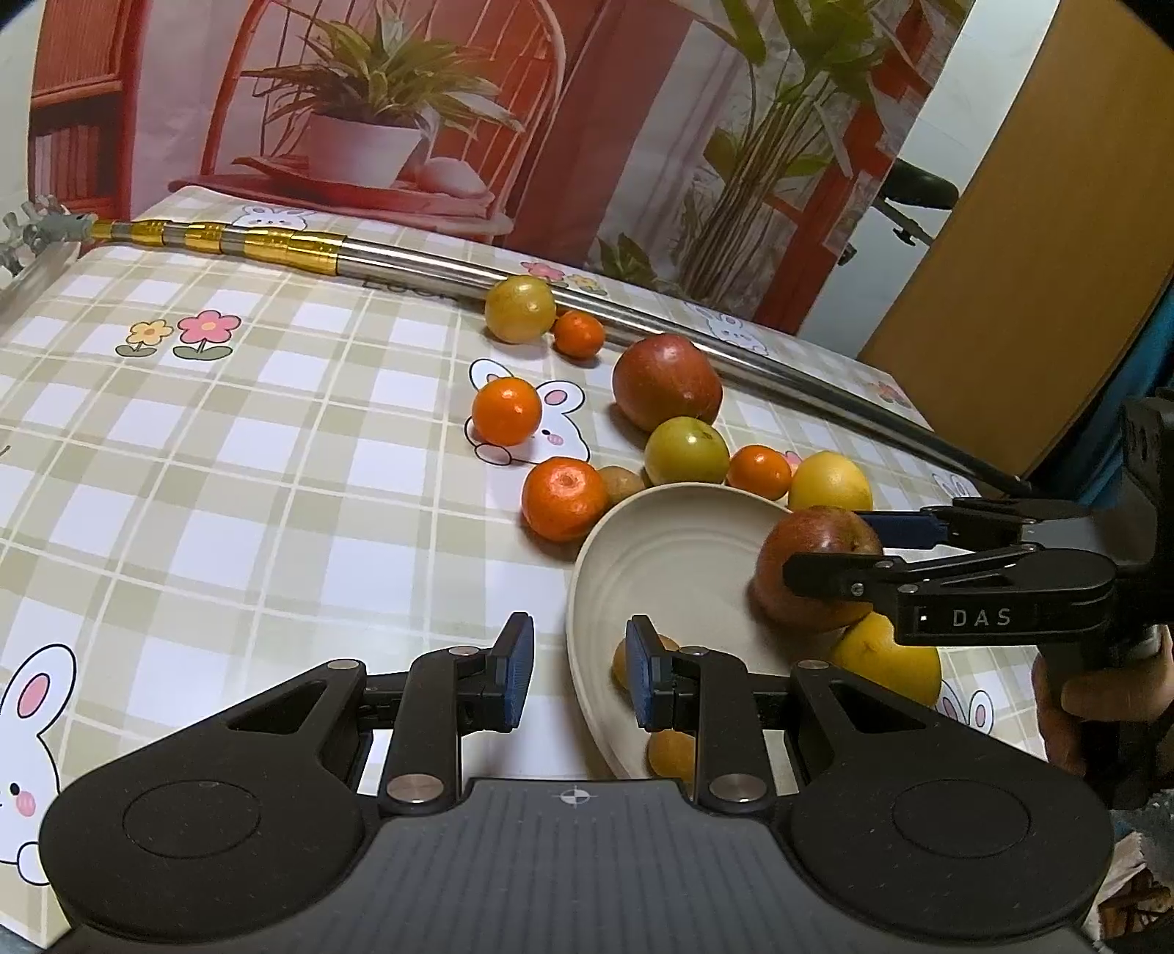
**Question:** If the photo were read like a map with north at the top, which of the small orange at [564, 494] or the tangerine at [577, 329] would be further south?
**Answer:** the small orange

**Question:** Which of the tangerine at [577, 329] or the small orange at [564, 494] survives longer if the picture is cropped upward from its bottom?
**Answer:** the tangerine

